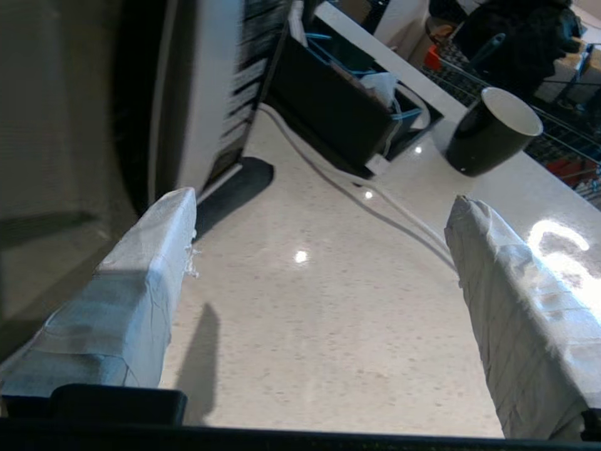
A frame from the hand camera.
<question>Need the farther of the spot at pixel [205, 319] and the black mug at [492, 131] from the camera.</question>
<answer>The black mug at [492, 131]</answer>
<question>The spot at pixel [451, 406] is further than the spot at pixel [183, 146] by how much?</question>
<answer>14.9 cm</answer>
<question>Say which is nearer to the lens: the spot at pixel [195, 165] or the spot at pixel [216, 17].</question>
<answer>The spot at pixel [216, 17]</answer>
<question>So how far away from us is the spot at pixel [575, 133] in this picture?</question>
<answer>114.8 cm</answer>
<question>The black mug at [492, 131] to the spot at pixel [205, 319], how far?</question>
<answer>44.2 cm</answer>
<question>What's the camera's distance to the spot at pixel [286, 269]?</question>
<answer>38.6 cm</answer>
<question>Roughly how far is the spot at pixel [183, 146] from the spot at pixel [195, 165] in the actual scene?</question>
<answer>2.5 cm</answer>
